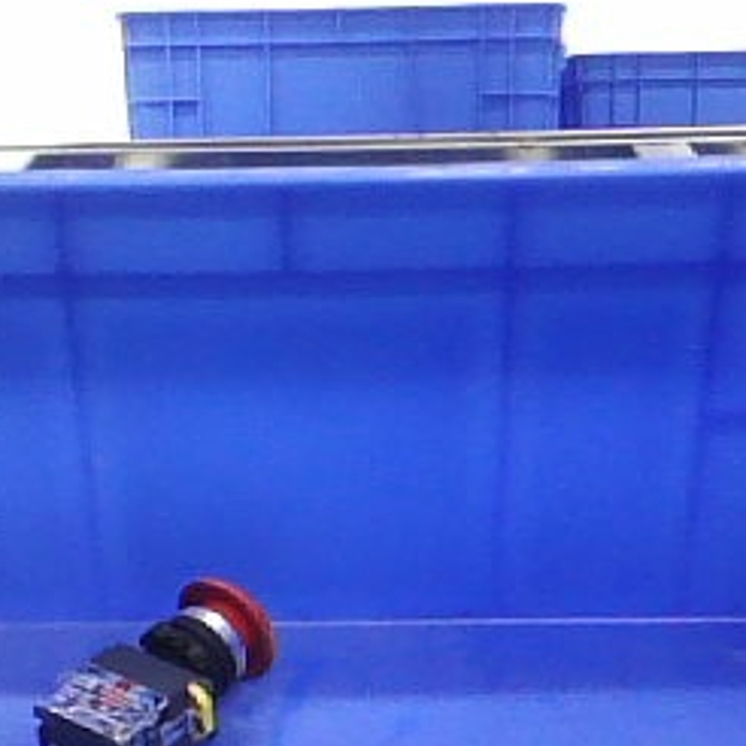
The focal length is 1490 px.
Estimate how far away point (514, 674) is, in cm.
49.8
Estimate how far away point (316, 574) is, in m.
0.517
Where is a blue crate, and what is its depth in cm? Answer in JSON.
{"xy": [304, 71], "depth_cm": 146.4}
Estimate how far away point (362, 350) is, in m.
0.476
